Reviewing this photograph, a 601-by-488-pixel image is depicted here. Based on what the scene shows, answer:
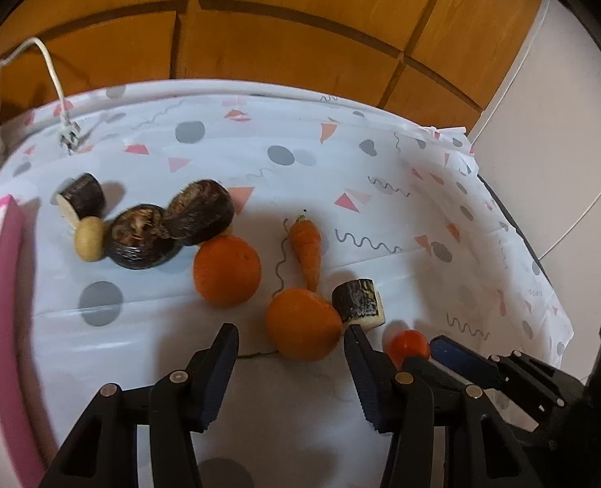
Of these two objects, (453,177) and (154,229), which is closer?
(154,229)

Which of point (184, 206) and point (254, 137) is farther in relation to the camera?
point (254, 137)

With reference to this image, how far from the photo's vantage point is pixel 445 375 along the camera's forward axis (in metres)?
0.103

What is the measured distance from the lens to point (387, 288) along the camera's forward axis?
0.189 meters

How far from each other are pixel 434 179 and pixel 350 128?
0.178m

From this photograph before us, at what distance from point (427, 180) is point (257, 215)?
11.71 inches

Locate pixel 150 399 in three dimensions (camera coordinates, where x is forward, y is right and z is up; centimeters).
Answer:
(5.5, -4.6, -4.7)

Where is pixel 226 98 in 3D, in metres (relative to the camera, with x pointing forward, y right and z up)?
(0.302, -0.103, 0.211)

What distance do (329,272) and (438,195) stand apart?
269 mm

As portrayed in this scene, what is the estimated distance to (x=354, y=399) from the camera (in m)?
0.124

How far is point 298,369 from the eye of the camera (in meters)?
0.127

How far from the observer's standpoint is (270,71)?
32.5cm

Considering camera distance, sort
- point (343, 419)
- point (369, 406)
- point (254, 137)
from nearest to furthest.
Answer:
point (369, 406) < point (343, 419) < point (254, 137)

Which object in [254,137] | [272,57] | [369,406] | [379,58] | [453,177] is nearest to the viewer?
[369,406]

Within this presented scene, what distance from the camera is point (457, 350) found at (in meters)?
0.124

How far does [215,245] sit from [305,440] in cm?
11.6

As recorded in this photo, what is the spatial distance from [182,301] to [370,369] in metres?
0.107

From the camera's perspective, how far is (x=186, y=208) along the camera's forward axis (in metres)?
0.124

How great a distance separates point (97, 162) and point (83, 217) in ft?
0.289

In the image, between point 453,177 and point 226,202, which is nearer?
point 226,202

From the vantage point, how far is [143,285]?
0.126 m

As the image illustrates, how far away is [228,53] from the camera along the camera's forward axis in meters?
0.277

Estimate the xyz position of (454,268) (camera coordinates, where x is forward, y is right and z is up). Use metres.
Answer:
(0.239, 0.173, -0.024)
